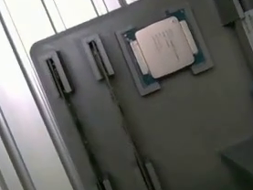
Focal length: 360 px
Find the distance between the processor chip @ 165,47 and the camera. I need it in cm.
29.1
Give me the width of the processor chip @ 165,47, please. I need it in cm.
4.4
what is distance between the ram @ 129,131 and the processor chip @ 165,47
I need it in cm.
7.6
